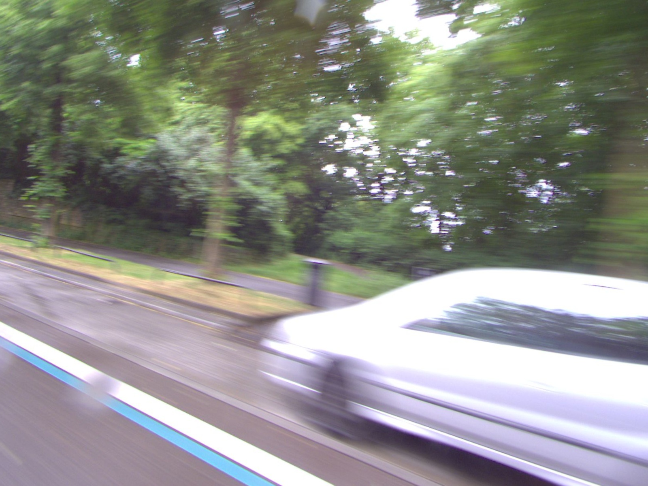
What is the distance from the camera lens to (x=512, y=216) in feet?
51.9

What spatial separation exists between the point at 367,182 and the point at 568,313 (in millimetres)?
24352

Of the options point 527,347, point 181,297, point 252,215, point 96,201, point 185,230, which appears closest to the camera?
point 527,347

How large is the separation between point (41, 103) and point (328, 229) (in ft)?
48.3

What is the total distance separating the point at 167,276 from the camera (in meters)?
11.0

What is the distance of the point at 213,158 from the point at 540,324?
61.7 ft

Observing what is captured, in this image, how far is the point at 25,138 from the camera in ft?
70.5

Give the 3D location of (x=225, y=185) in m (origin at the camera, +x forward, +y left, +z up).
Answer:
(9.44, 2.29, 1.28)

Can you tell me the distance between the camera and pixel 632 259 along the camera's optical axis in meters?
5.05

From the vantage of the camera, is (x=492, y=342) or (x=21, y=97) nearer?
(x=492, y=342)

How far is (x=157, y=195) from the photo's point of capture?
18.4 metres

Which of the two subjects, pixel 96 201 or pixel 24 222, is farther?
pixel 24 222

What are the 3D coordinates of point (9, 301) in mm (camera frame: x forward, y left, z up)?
(7001, 5391, -974)

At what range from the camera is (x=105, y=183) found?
74.1 ft

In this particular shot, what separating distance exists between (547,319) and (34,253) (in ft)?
47.1

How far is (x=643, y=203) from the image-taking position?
504 centimetres

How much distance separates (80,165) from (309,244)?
14286 mm

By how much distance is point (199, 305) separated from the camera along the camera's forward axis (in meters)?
7.79

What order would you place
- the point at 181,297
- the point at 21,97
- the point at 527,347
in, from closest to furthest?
the point at 527,347 → the point at 181,297 → the point at 21,97

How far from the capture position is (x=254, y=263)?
16.7 meters

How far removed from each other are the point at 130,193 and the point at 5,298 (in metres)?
16.0

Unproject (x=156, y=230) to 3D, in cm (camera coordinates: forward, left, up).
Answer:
(1975, 816, 59)

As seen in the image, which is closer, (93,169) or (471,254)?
(471,254)
